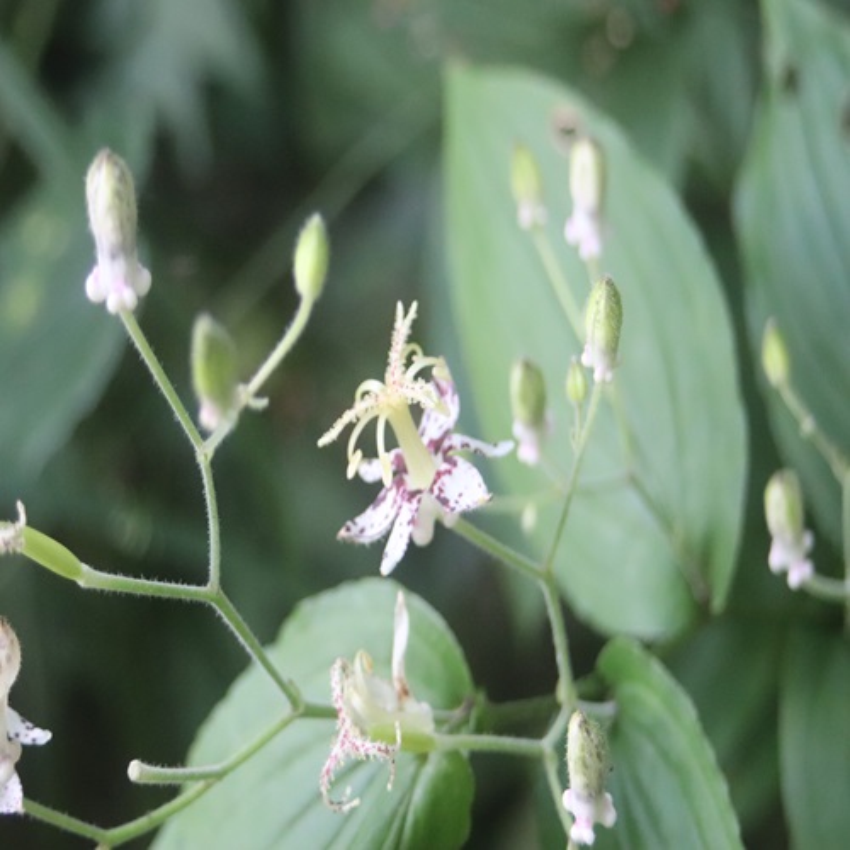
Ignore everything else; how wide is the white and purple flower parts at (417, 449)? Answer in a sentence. It's about 2.1 cm across.
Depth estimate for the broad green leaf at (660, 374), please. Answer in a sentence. The camera is 26.7 cm from the broad green leaf at (660, 374).
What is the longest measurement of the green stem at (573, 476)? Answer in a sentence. That's around 2.3 cm.
